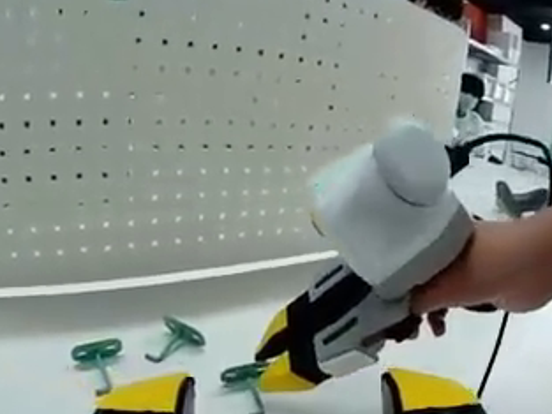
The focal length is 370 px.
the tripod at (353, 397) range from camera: no tripod in view
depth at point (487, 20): 157 inches
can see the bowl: no
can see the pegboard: yes
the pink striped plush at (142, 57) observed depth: no pink striped plush in view
